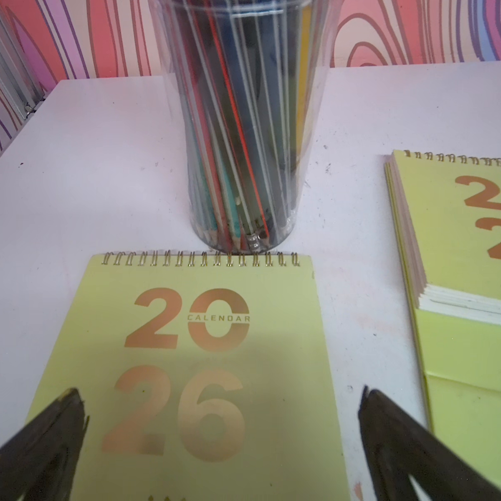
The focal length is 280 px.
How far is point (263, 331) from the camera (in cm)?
15.3
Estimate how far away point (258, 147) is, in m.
0.14
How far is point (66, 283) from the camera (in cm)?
19.6
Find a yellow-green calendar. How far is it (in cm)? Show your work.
Position in the image: (193, 347)
Edge pixels: (42, 377), (330, 377)
Apparent span = 330 - 42 = 288 px
Real span ≈ 14.7 cm
Distance = focal length × real span / apparent span = 280 × 14.7 / 288 = 14.3 cm
